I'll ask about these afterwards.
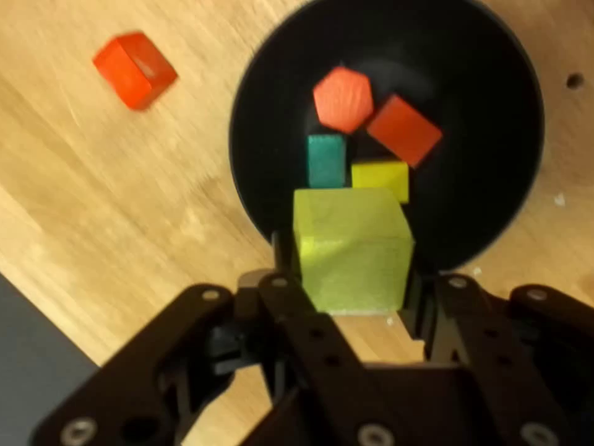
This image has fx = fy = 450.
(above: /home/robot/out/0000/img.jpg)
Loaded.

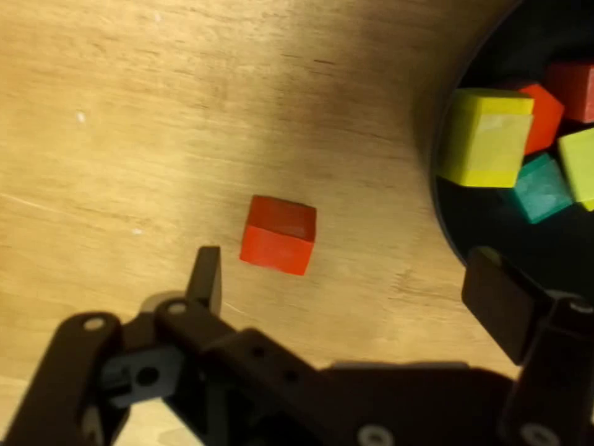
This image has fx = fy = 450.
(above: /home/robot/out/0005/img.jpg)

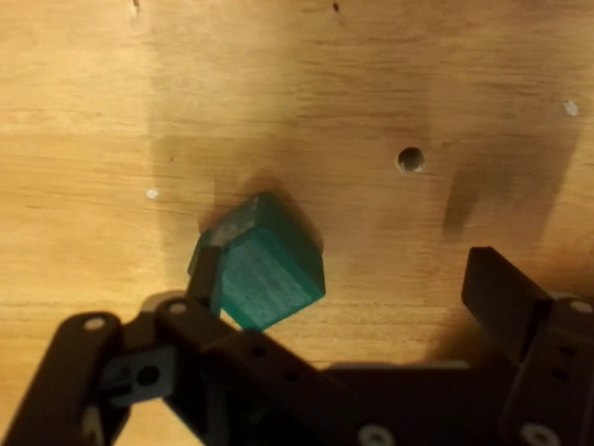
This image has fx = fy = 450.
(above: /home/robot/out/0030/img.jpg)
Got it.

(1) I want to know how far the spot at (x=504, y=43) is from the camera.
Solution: 15.5 cm
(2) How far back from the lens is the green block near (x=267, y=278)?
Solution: 16.6 cm
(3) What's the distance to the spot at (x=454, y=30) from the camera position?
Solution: 15.3 cm
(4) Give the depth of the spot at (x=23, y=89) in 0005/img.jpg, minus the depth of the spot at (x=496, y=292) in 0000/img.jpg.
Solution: -10.0 cm
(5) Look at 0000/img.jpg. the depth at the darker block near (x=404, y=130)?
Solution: 27.7 cm
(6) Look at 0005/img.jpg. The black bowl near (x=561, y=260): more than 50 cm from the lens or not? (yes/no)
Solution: no
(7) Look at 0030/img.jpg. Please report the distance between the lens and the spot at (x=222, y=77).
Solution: 15.7 cm
